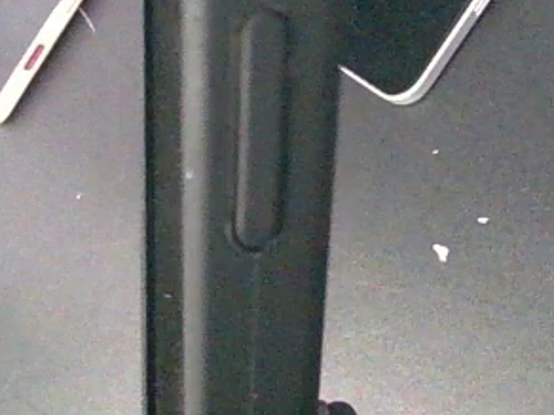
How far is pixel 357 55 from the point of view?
0.291 metres

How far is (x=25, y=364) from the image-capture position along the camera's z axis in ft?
1.265

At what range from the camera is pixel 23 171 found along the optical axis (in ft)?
1.405

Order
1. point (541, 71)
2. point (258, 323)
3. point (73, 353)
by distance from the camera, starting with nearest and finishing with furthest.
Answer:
point (258, 323)
point (541, 71)
point (73, 353)

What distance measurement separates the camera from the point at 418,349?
25.4cm

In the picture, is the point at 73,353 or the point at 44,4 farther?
the point at 44,4

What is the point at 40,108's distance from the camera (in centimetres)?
43.4

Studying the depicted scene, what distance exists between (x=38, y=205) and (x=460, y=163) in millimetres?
249

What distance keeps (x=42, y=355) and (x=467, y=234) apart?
0.233 meters

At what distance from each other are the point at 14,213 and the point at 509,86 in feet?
0.954

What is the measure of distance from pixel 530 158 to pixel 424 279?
0.054m

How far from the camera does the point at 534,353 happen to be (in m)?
0.230

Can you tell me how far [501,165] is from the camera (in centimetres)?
25.0

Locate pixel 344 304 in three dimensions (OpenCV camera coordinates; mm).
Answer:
(25, 35, 275)

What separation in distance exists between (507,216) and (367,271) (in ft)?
0.180

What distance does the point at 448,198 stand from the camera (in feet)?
0.852

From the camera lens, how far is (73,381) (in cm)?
35.9

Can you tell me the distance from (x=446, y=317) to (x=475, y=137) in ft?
0.206

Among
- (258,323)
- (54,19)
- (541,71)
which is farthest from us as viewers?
(54,19)

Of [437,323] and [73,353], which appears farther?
[73,353]

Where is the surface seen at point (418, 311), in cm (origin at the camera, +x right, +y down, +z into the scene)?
(4.8, 3.6, 25.7)

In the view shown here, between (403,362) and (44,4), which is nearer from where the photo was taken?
(403,362)

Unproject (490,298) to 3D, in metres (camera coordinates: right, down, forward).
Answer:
(0.069, 0.029, 0.242)
